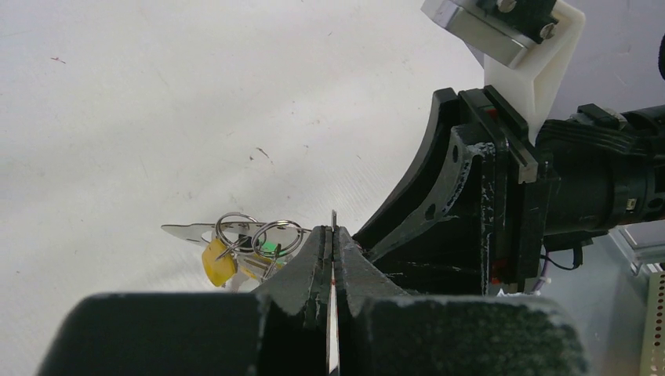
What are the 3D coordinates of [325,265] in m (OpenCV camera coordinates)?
(-0.003, 0.021, 0.099)

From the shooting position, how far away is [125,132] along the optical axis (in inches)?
13.42

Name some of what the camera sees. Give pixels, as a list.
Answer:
- yellow-capped key [218,262]

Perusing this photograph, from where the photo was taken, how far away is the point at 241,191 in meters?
0.372

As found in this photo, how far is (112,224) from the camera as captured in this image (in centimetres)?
30.8

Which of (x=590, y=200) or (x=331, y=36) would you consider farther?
(x=331, y=36)

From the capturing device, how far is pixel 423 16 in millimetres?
647

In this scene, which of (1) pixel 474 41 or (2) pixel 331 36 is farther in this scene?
(2) pixel 331 36

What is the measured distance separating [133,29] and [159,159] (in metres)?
0.164

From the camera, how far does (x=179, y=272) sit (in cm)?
31.8

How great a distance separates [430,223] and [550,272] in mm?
496

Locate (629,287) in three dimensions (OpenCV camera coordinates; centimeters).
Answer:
(54.8, 18.0, 62.8)

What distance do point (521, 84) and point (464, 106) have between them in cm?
3.2

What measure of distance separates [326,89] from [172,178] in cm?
23.8

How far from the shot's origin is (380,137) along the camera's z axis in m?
0.486

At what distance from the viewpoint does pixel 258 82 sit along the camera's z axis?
43.1cm

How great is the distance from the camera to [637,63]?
0.541m

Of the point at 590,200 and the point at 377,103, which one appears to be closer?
the point at 590,200
